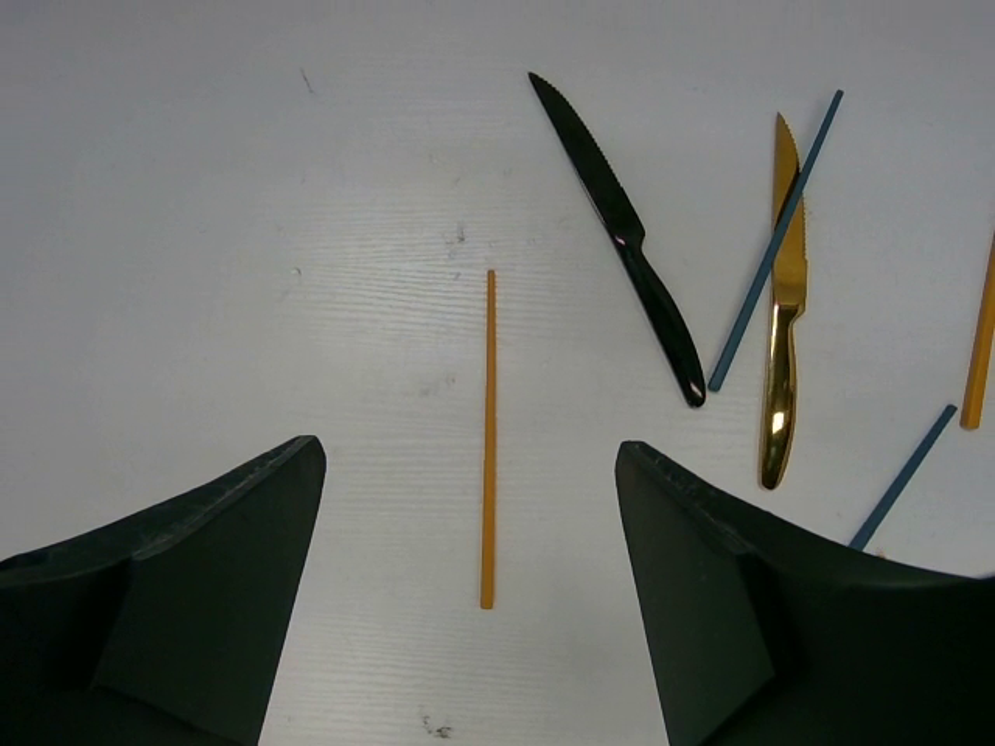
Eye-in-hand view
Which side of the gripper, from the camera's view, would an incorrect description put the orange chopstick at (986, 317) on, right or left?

left

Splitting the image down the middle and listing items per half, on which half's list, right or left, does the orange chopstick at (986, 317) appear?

right

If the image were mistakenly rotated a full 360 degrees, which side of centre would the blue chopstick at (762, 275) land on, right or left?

right

